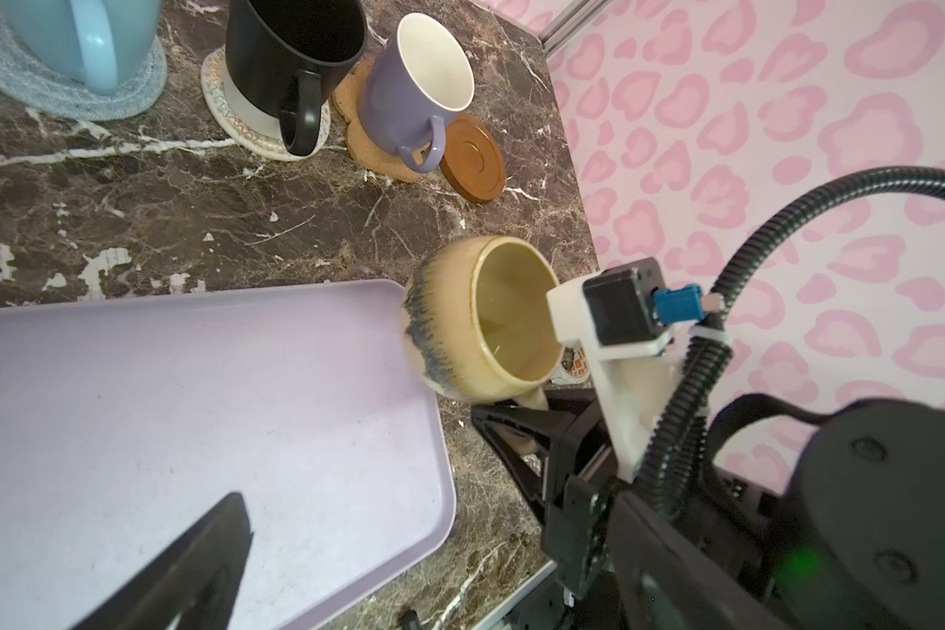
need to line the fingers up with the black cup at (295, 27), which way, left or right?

Left

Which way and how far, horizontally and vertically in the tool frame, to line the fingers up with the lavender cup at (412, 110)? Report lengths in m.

Left 0.008 m and up 0.077 m

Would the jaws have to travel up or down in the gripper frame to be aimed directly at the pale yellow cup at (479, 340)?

Down

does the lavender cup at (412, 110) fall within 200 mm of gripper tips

No

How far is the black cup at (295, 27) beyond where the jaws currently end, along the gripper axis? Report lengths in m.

Approx. 0.301 m

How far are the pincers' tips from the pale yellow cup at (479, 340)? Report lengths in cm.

Approx. 11.6 cm

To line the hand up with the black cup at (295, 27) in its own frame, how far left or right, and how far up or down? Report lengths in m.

Left 0.100 m and up 0.133 m

